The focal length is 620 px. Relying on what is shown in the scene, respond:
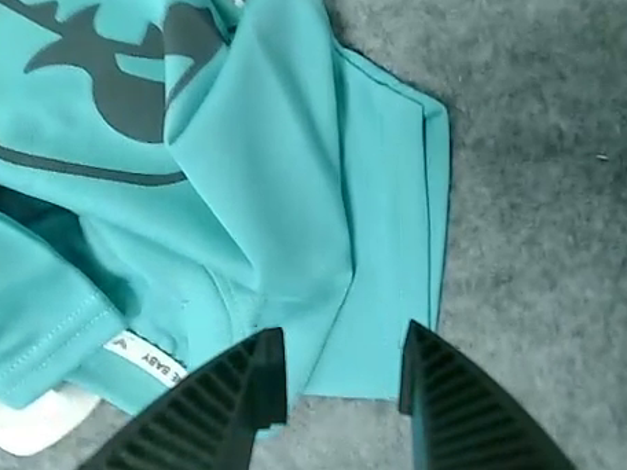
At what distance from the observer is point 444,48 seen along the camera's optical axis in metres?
0.223

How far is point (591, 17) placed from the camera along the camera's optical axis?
21.4cm

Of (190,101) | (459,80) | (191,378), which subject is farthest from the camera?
(459,80)

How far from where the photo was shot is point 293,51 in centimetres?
21.1

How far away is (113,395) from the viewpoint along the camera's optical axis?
0.246 m

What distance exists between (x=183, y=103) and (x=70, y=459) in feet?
0.540

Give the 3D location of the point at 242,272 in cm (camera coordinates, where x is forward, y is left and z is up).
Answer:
(21.3, 2.4, -1.3)

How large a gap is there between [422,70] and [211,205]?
0.091 meters

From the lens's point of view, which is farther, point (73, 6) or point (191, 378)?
point (73, 6)

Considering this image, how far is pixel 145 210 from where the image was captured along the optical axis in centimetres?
21.0

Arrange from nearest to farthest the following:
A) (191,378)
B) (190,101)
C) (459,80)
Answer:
(191,378) < (190,101) < (459,80)

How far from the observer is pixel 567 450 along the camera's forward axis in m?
0.222

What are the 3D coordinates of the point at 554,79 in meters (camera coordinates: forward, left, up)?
(0.217, -0.084, 0.055)

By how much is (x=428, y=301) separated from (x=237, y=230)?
75mm

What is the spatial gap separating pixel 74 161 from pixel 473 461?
165 mm

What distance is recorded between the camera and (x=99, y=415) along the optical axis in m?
0.259

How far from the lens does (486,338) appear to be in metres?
0.226

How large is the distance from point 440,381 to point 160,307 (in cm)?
15.1

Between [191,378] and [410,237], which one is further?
[410,237]

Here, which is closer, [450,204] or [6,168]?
[6,168]

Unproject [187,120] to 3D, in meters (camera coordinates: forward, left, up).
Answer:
(0.194, 0.039, 0.036)

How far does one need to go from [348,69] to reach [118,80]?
8.0cm

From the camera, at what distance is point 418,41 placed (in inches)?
8.82
